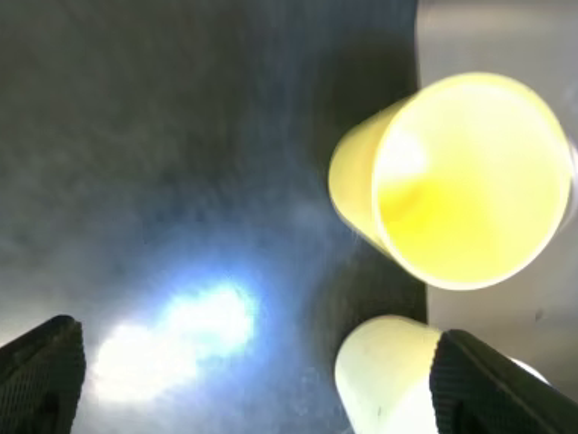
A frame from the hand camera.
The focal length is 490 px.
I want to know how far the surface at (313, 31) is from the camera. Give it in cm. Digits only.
26.6
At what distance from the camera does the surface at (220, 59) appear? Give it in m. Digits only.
0.253
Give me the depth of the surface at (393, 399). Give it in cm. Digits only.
20.5
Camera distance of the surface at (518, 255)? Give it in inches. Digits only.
8.3
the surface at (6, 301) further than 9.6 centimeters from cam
yes
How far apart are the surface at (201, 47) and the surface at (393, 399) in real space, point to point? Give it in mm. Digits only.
188
